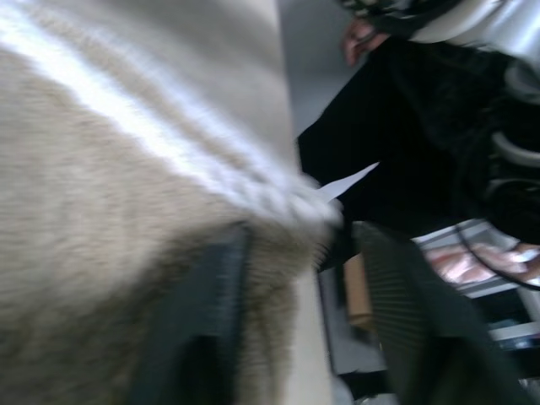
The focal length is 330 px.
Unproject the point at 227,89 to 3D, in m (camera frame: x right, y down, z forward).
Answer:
(-0.029, -0.078, 0.225)

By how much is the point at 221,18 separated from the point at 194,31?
56mm

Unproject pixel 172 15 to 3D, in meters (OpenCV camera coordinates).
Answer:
(-0.067, -0.129, 0.223)

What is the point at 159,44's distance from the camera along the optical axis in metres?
0.182

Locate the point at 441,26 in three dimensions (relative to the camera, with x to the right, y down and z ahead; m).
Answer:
(0.075, -0.079, 0.145)

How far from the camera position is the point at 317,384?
12.5 centimetres

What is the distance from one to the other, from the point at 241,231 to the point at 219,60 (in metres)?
0.193

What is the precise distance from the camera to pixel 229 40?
270 mm

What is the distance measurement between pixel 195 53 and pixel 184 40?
0.011 metres

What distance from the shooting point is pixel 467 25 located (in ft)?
0.495

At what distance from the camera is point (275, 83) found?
0.292m

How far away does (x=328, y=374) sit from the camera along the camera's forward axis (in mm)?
132

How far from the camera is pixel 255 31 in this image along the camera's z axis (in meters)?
0.316

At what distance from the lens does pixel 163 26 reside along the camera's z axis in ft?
0.665

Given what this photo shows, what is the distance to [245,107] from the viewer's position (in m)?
0.229
